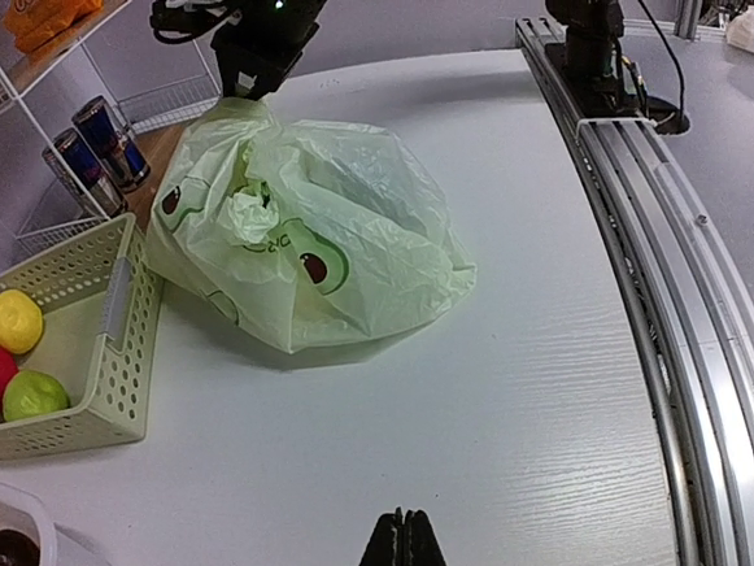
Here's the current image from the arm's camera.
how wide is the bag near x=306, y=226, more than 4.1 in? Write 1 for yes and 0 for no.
1

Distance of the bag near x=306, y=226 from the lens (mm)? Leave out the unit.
279

